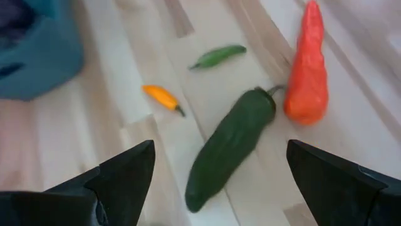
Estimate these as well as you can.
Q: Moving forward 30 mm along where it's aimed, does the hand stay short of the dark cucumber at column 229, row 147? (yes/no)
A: yes
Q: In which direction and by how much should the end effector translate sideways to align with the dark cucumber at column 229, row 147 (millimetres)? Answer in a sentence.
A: Seen from the wrist camera, the dark cucumber at column 229, row 147 is offset from the fingertips by 14 mm right.
